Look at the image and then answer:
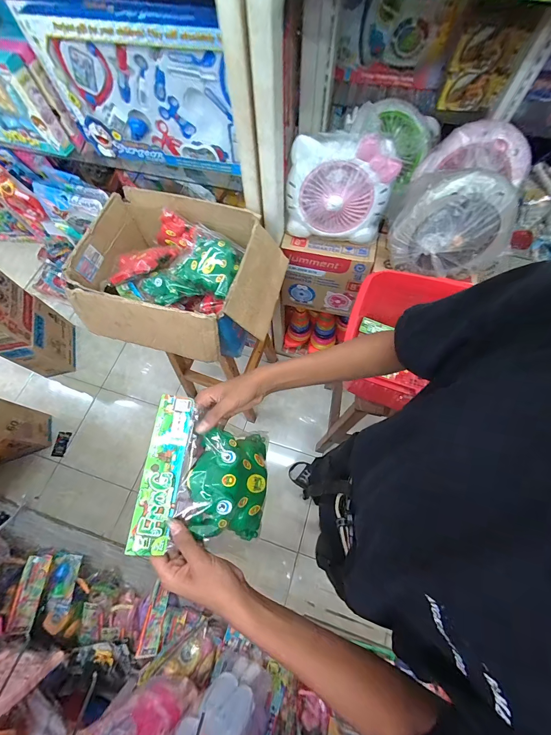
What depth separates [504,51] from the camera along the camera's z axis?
0.68 meters

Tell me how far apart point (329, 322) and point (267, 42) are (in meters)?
0.91

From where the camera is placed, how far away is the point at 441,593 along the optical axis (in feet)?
0.72

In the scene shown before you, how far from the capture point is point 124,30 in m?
0.56

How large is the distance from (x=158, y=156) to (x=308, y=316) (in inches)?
29.92

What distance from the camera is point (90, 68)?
64.1cm

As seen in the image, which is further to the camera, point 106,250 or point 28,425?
point 28,425

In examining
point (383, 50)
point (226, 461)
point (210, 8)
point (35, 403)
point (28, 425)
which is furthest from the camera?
point (35, 403)

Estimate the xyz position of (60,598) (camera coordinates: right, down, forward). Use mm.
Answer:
(-748, 805, 1029)

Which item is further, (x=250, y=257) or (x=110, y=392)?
(x=110, y=392)

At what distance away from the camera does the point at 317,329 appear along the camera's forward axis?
4.388ft

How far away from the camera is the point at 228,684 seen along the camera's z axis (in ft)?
2.46

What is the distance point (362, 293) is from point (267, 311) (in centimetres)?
24.4

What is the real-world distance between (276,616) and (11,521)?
143.3 centimetres

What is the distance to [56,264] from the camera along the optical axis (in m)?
1.59

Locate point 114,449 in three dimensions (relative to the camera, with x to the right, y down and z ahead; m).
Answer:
(-0.762, 0.391, 1.403)

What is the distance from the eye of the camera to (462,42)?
677 millimetres

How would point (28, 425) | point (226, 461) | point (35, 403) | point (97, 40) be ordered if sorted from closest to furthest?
point (226, 461), point (97, 40), point (28, 425), point (35, 403)

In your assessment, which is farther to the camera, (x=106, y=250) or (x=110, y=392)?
(x=110, y=392)

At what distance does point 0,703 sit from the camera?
2.138 ft

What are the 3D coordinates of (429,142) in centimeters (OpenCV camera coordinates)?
(41.9, -61.2, 80.3)

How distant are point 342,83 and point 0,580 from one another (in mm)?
2007

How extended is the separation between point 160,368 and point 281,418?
2.262 feet
